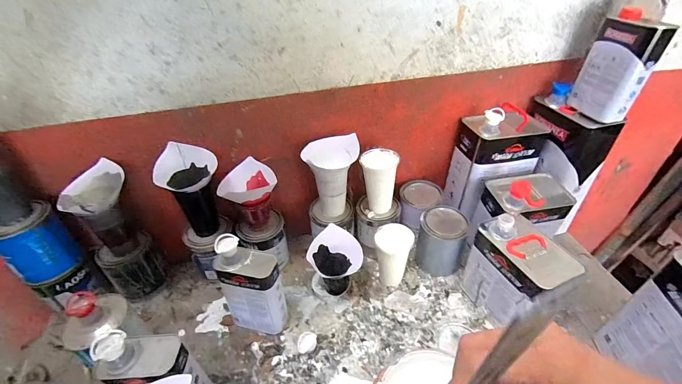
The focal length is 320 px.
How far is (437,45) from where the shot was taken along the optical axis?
2.145 ft

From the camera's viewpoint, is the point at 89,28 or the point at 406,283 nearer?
the point at 89,28

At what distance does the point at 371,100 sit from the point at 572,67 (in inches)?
19.55

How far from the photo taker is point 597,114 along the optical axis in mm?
676

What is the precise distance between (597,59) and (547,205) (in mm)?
312

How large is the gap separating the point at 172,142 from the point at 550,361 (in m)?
0.671

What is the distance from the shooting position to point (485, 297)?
0.678m

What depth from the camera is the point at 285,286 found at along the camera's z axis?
766 mm

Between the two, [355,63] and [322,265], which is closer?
[355,63]

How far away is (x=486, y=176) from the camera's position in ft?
2.466

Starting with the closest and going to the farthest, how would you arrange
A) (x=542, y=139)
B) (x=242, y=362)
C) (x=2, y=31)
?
(x=2, y=31)
(x=242, y=362)
(x=542, y=139)

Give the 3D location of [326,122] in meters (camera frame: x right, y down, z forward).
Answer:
(-0.032, -0.151, 0.708)

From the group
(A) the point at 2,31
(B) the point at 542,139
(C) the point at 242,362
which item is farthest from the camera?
(B) the point at 542,139

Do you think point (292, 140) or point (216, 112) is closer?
point (216, 112)

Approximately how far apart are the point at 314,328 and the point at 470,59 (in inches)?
25.79

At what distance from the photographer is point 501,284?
0.616 meters

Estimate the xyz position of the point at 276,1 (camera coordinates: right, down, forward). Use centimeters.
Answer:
(-10.6, -31.4, 53.6)

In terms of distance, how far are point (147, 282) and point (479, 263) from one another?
2.382 ft

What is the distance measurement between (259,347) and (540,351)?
1.934 feet

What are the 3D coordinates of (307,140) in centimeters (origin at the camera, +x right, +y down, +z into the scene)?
(-7.6, -11.5, 72.9)

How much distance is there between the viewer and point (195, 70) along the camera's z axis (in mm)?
576

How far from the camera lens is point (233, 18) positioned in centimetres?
54.0

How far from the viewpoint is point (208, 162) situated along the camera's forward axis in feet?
2.208
